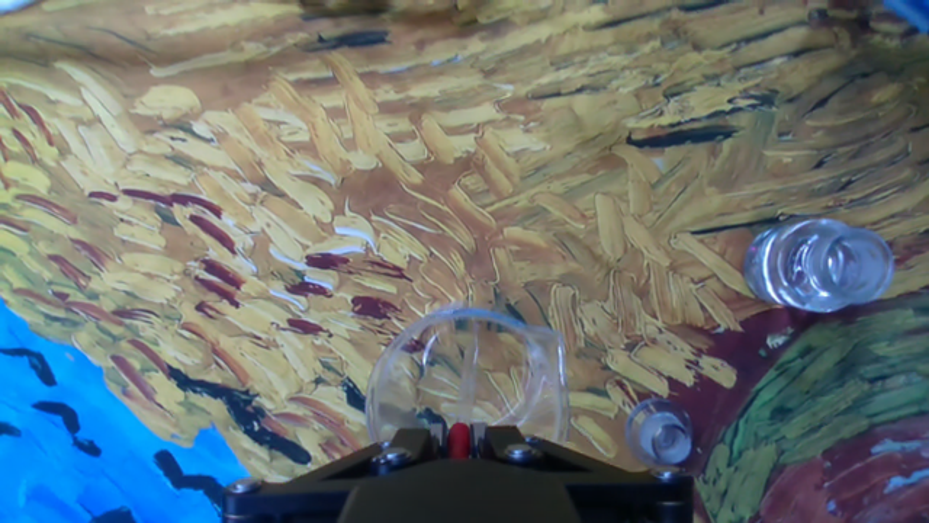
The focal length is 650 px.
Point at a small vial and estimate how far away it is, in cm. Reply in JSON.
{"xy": [817, 262], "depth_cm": 31.4}
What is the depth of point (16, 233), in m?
0.384
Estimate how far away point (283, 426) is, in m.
0.382
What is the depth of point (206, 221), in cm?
38.3
